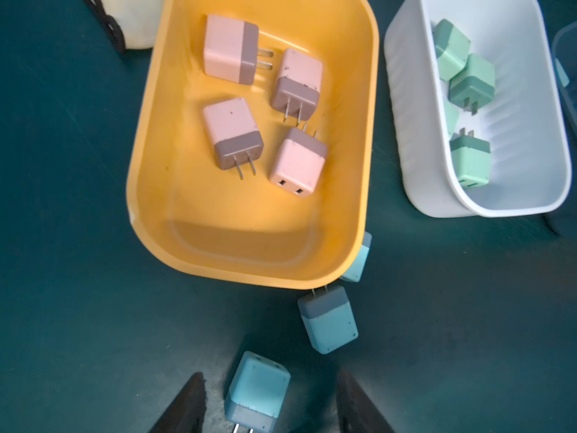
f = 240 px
To center on the yellow box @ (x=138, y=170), the arm must translate left.
The fingertips will meet the light blue plug after a gripper-frame move of 1.1 cm to the left, 10.0 cm down and 5.7 cm forward.
From the viewpoint of this photo, the yellow box is 14.2 cm away.
Seen from the hand camera, aiming at the yellow box calls for a shift up.
